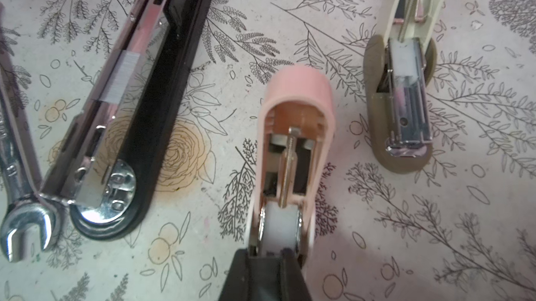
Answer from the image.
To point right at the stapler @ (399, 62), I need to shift 6.8 centimetres to the right and 5.3 centimetres up.
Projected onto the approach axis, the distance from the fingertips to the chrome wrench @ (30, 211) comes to 3.2 centimetres.
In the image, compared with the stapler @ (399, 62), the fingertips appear lower.
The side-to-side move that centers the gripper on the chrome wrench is 11.3 centimetres to the left.
